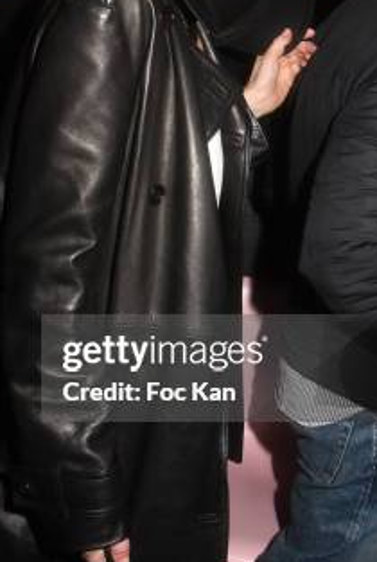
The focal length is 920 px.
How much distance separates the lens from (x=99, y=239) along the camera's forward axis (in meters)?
1.19

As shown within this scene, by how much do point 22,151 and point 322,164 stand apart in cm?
50

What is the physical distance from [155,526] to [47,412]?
0.27 m

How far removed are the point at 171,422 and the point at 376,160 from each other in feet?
1.59

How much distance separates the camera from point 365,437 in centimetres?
160

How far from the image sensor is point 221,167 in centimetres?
134

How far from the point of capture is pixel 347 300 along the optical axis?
4.74 ft

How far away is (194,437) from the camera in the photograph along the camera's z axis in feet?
4.36

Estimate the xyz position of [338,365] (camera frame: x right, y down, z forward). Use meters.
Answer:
(0.24, 0.14, 1.56)

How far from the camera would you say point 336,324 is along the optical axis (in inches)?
61.4

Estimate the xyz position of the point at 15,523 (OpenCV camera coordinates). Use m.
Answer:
(-0.25, 0.34, 1.35)

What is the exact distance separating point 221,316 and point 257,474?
2.66ft

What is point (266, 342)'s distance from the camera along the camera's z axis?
6.25ft

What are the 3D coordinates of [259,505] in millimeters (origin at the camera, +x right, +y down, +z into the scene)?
(147, 470, 2026)

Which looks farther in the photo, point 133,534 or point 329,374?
point 329,374

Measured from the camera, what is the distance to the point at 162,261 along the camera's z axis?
1238 mm

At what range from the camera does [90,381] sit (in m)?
1.18

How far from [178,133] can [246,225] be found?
75 centimetres

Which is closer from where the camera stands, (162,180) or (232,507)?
(162,180)

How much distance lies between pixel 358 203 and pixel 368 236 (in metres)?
0.05

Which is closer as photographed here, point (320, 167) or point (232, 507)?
point (320, 167)

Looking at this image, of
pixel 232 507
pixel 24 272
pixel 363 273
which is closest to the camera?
pixel 24 272

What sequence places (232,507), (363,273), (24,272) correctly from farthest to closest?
(232,507) → (363,273) → (24,272)
